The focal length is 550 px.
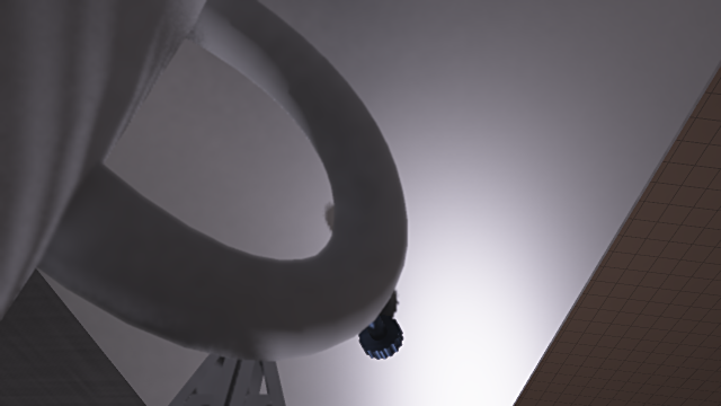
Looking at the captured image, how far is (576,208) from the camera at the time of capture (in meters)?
0.124

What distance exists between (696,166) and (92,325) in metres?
1.124

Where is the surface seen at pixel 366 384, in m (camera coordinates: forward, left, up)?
(0.181, -0.002, -0.059)

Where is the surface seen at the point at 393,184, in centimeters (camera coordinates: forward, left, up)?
(7.4, -0.4, 0.2)

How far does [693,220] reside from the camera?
1.124m

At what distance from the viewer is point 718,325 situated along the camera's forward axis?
1347 mm

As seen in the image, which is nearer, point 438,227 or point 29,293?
point 438,227

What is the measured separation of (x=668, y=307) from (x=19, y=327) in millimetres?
1432

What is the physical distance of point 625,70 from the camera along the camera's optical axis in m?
0.101

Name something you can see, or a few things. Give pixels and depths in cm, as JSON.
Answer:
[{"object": "bolt", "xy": [381, 337], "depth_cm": 14.9}]

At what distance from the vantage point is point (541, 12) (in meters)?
0.095

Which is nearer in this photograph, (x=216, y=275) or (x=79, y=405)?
(x=216, y=275)

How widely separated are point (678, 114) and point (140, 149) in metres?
0.110

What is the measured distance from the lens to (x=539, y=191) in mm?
121

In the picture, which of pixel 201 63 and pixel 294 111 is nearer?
pixel 294 111

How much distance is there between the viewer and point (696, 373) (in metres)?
1.493

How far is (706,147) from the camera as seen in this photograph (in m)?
1.003

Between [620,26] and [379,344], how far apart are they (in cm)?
9.5
